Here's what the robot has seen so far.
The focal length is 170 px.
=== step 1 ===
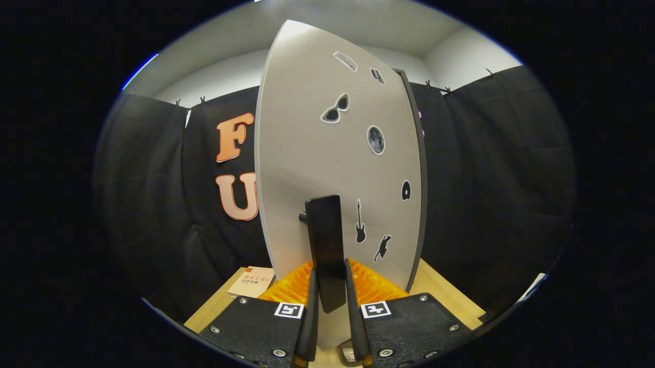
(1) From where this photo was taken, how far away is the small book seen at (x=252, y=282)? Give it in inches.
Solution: 21.6 inches
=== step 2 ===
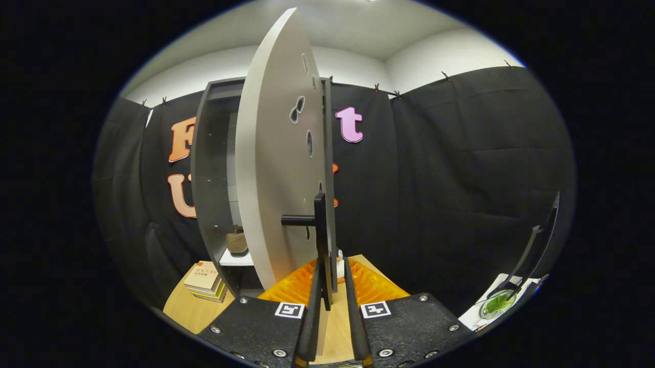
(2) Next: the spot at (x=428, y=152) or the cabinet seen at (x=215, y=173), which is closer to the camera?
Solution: the cabinet seen at (x=215, y=173)
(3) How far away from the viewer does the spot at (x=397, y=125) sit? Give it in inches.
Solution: 39.7 inches
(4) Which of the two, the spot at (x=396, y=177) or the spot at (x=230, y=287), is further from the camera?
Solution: the spot at (x=396, y=177)
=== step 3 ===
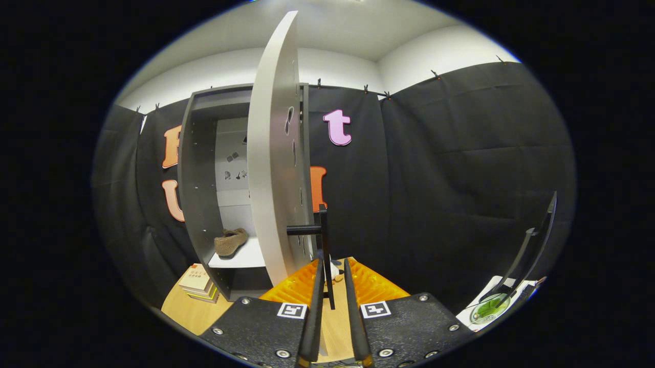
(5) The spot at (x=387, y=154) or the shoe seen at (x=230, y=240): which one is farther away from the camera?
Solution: the spot at (x=387, y=154)
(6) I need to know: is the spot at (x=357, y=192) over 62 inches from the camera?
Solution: no
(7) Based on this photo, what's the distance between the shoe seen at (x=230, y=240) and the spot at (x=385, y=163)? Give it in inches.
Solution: 38.1 inches
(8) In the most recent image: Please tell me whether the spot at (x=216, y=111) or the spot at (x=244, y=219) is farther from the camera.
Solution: the spot at (x=244, y=219)
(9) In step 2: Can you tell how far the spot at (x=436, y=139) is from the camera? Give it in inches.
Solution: 30.4 inches
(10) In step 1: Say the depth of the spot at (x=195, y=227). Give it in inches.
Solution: 31.2 inches
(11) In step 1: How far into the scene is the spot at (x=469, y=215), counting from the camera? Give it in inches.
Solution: 30.4 inches
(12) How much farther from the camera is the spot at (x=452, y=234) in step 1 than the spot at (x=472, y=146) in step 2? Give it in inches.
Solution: 11.5 inches
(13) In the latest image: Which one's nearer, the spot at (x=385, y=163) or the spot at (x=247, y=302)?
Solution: the spot at (x=247, y=302)
